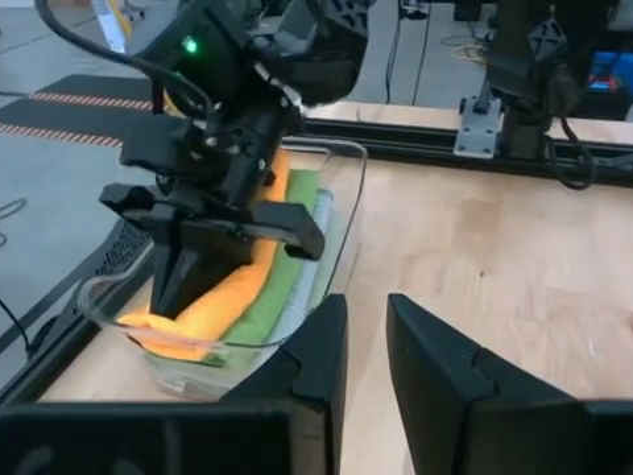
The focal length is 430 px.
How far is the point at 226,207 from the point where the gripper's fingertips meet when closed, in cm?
20.2

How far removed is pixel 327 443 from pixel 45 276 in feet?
6.70

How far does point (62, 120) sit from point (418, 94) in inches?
91.13

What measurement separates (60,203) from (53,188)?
7.58 inches

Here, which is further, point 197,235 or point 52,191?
point 52,191

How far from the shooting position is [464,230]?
0.47 meters

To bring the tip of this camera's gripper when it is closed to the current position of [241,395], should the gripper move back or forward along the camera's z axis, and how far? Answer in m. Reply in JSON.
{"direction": "back", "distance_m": 0.049}

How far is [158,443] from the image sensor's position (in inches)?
1.41

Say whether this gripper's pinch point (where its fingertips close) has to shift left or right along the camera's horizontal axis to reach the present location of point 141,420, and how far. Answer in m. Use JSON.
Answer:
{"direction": "left", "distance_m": 0.027}

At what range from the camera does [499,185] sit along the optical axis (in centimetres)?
52.5

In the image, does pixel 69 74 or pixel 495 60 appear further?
pixel 69 74

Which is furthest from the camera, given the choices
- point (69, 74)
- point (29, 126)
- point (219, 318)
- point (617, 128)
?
point (69, 74)

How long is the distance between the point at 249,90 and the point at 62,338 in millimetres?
278

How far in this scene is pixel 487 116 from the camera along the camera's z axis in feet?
1.97

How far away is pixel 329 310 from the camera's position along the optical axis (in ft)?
0.31

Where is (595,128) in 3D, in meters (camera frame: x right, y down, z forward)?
(0.404, -0.157, 0.603)

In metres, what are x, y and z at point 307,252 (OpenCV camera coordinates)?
(-0.006, 0.011, 0.300)

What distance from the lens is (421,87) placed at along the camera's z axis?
2.46 meters

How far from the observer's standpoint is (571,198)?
0.49 meters

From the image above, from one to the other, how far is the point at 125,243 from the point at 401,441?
13.65 inches

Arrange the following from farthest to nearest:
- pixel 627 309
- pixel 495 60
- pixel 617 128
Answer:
1. pixel 617 128
2. pixel 495 60
3. pixel 627 309

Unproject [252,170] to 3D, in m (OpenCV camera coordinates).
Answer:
(-0.044, -0.046, 0.298)

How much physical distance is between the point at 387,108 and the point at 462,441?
706mm

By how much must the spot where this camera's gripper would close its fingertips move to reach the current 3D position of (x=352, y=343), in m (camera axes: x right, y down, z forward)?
(0.019, 0.073, 0.263)

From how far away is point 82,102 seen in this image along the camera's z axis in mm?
3077

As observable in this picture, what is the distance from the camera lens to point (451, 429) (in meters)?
0.06

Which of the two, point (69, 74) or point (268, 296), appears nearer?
point (268, 296)
